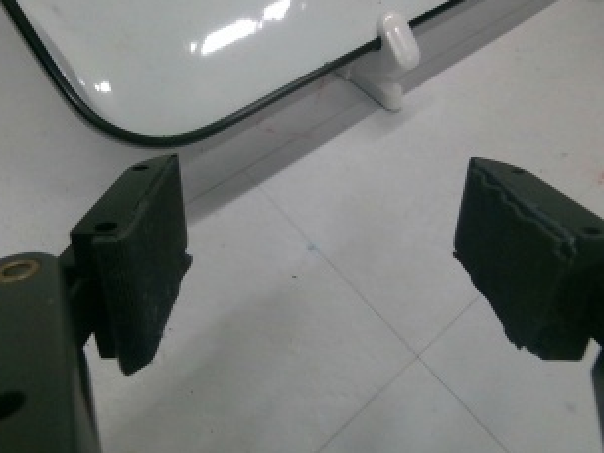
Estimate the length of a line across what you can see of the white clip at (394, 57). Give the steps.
Physical size ≈ 3.1 cm
Edge pixels: (368, 93), (412, 34)
Apparent size = √((412 - 368)² + (93 - 34)²) = 74 px
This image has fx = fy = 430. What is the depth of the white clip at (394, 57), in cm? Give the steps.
Depth = focal length · physical size / apparent size = 430 · 3.1 / 74 = 18.0 cm
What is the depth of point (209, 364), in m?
0.130
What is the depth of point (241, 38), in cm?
14.2
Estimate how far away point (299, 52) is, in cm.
15.2
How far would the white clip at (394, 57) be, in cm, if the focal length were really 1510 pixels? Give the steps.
Depth = focal length · physical size / apparent size = 1510 · 3.1 / 74 = 63.3 cm
